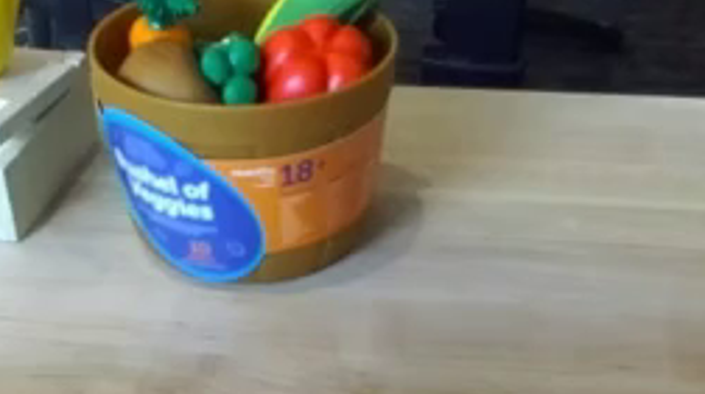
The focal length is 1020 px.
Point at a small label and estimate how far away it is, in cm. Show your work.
Position in the image: (197, 216)
Edges: (101, 125), (248, 271)
Span in pixels = √((248 − 101)² + (271 − 125)²) = 207 px
Physical span ≈ 8.9 cm
Distance from the camera = focal length × physical span / span in pixels = 1020 × 8.9 / 207 = 43.9 cm
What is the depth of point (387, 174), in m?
0.554
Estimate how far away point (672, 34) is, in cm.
274.5
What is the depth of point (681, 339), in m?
0.445
